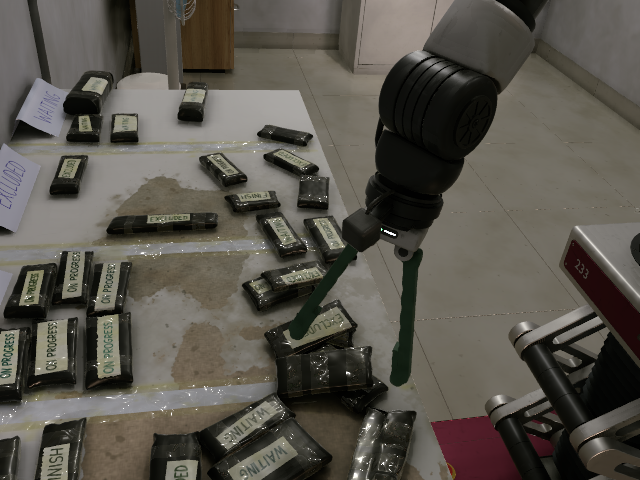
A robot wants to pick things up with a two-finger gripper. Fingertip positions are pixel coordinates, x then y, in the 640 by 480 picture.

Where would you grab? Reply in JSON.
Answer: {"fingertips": [[293, 193], [332, 196]]}

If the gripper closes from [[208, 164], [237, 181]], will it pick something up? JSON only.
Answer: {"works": false, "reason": "too_narrow"}

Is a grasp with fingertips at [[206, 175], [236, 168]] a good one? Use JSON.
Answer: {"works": true}

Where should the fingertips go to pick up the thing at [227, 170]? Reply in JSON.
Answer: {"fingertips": [[206, 180], [250, 176]]}

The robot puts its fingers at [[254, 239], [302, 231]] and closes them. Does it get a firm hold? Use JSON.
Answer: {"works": true}

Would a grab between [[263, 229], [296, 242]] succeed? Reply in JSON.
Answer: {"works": false, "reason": "too_narrow"}

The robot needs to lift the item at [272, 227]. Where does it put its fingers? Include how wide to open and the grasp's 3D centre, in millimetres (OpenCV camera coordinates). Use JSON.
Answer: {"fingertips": [[261, 239], [298, 232]], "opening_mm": 63, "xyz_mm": [-64, -6, 978]}

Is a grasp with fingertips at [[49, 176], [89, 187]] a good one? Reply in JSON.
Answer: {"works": true}

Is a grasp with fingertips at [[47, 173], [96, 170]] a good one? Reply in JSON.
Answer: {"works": true}

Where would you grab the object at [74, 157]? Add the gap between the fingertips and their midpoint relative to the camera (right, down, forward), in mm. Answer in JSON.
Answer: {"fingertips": [[50, 177], [90, 177]], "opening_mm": 66, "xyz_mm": [-437, -110, 1073]}

